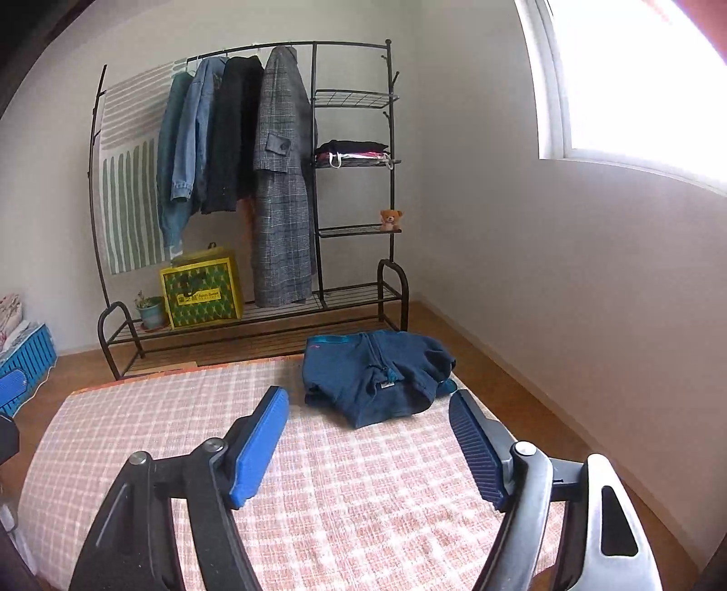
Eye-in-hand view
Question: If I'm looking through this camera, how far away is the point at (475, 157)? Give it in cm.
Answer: 113.5 centimeters

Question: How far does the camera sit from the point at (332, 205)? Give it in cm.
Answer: 147.7 centimeters

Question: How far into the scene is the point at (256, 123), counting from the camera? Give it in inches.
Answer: 27.1 inches

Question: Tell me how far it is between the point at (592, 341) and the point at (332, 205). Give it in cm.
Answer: 141.9 centimeters

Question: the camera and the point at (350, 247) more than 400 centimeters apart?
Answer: nope

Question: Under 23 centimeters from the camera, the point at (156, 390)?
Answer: nope

